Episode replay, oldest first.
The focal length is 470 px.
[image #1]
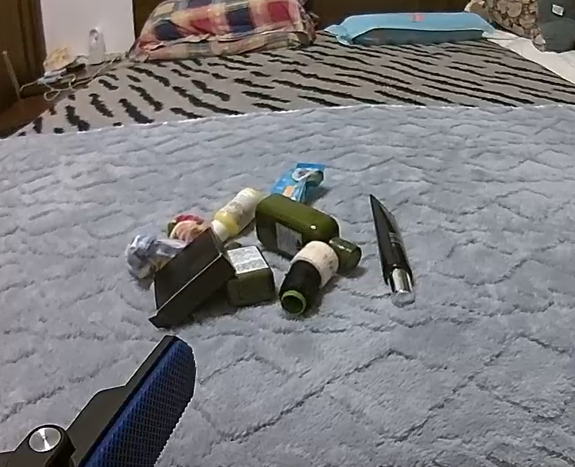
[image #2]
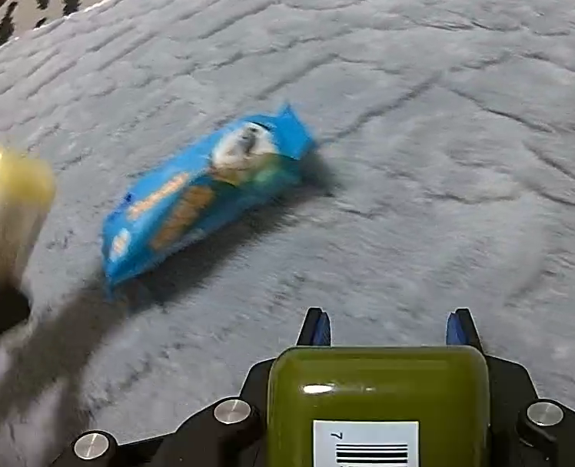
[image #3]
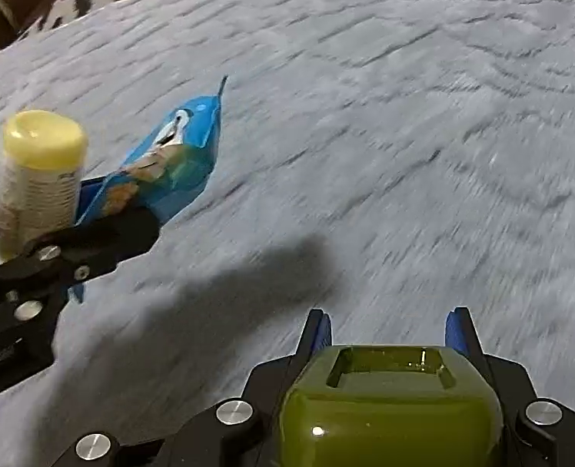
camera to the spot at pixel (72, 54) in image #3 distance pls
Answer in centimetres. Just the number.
54.0
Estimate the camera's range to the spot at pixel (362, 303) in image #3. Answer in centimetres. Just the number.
18.7
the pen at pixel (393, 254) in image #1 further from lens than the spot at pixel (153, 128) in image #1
no
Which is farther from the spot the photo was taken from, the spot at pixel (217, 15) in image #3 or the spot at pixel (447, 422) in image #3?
spot at pixel (217, 15) in image #3
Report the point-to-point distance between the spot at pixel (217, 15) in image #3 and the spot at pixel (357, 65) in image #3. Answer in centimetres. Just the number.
21.5
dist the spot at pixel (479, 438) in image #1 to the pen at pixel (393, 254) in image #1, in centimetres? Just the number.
17.6
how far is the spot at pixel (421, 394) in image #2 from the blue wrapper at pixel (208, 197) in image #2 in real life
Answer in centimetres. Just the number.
11.7
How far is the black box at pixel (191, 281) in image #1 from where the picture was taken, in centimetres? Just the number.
36.1
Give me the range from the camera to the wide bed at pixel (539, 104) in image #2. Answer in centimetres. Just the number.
17.7
